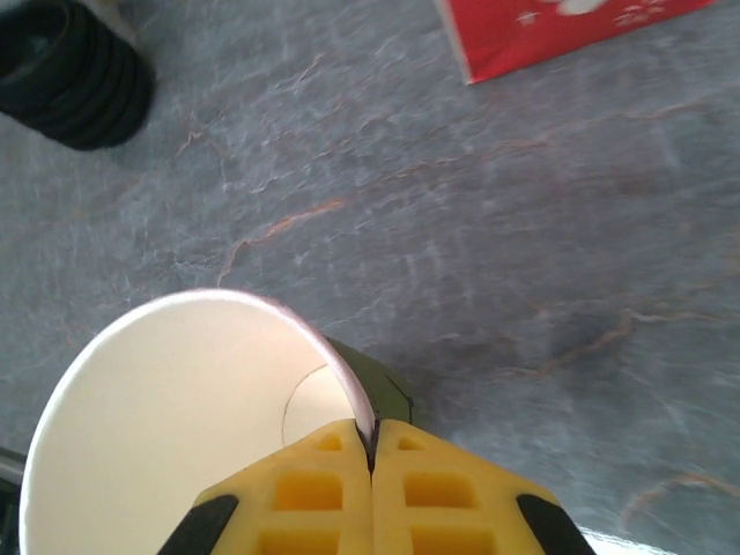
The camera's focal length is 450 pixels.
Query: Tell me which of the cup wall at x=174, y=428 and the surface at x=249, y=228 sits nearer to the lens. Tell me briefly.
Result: the cup wall at x=174, y=428
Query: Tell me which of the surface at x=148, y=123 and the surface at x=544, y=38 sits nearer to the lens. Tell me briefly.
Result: the surface at x=544, y=38
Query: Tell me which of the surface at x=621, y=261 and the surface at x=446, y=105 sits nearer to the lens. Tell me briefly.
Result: the surface at x=621, y=261
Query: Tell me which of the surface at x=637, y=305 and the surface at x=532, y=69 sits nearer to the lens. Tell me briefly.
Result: the surface at x=637, y=305
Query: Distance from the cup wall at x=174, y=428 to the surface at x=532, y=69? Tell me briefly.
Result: roughly 22.1 cm
